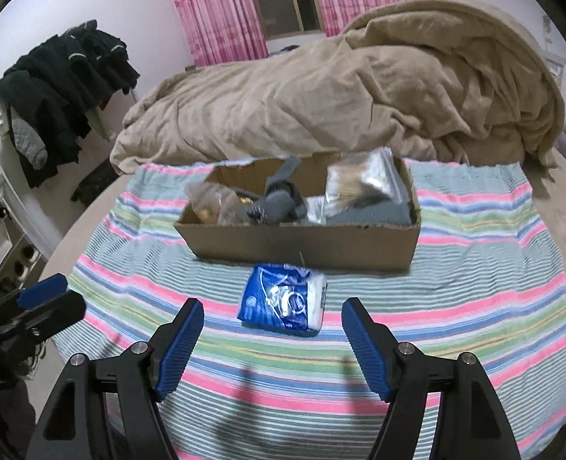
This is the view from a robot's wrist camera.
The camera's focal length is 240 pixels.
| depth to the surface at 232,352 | 0.19 m |
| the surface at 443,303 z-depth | 0.18 m |
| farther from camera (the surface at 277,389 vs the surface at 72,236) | The surface at 72,236 |
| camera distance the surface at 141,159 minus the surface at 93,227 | 0.16 m |
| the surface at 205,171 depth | 0.42 m |
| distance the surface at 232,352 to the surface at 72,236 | 0.60 m |
